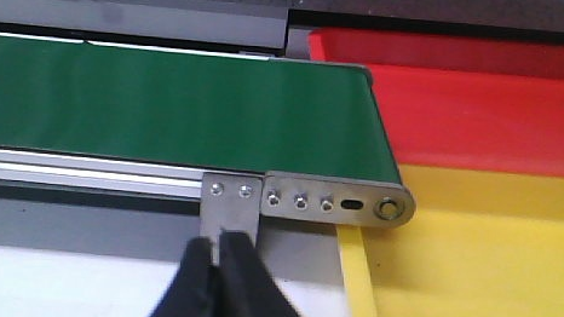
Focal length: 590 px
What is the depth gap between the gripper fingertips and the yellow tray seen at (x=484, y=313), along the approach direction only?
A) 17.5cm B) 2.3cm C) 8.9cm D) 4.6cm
A
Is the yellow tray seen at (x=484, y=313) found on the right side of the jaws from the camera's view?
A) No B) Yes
B
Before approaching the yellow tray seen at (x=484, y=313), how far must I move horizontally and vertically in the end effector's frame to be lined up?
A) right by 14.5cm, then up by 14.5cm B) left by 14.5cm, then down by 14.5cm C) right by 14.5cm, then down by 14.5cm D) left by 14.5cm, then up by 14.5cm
C
